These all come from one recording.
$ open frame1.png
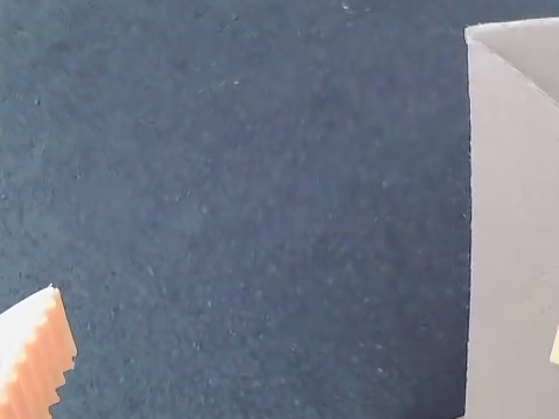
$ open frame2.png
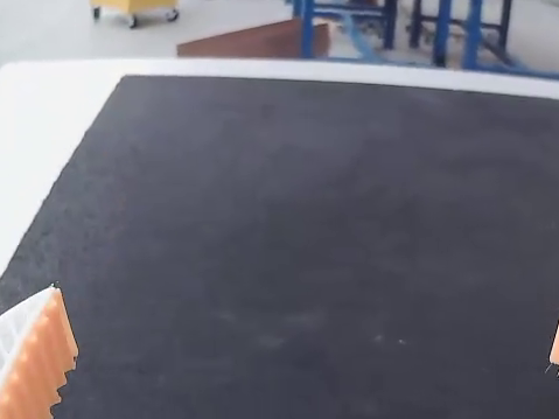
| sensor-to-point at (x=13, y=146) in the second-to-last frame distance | 291 millimetres. |
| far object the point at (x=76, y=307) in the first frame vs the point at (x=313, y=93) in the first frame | The point at (x=313, y=93) in the first frame. |
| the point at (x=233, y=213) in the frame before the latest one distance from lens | 290 millimetres. |
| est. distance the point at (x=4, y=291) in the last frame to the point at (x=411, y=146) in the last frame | 485 millimetres. |
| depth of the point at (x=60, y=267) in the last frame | 482 millimetres. |
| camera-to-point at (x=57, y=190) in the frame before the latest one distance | 287 millimetres. |
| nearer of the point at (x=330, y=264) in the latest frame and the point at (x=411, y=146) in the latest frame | The point at (x=330, y=264) in the latest frame. |
